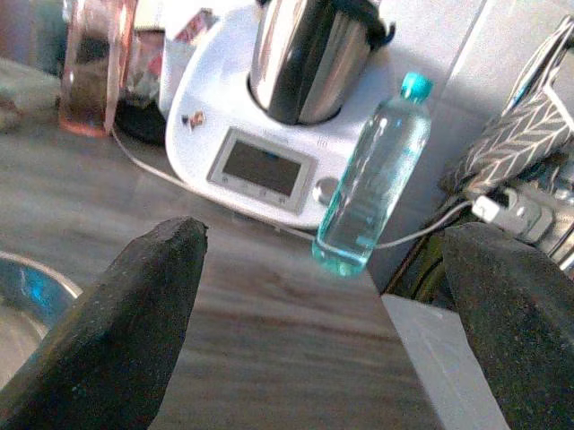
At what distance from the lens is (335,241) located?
417 mm

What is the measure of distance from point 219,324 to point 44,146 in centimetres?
35.6

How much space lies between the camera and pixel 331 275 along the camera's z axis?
0.413 m

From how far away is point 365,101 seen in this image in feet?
1.785

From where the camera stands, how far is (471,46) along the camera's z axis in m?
0.719

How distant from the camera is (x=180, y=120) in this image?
1.543 ft

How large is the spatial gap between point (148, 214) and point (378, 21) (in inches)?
14.92

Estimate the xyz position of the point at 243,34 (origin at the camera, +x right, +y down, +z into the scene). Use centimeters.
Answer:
(-6.5, -26.3, 54.5)

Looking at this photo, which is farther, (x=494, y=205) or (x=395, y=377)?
(x=494, y=205)

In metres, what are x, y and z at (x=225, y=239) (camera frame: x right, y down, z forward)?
(-0.068, 0.035, 0.401)

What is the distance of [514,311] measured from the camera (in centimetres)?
7.1

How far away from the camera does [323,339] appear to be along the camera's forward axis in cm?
30.2

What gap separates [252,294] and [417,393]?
0.157 metres

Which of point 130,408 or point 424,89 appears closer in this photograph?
point 130,408

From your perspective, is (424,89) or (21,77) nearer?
(424,89)

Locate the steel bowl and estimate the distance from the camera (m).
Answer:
(27, 296), 0.207 m

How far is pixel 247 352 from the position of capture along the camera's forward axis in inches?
10.15

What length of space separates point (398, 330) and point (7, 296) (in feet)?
1.066
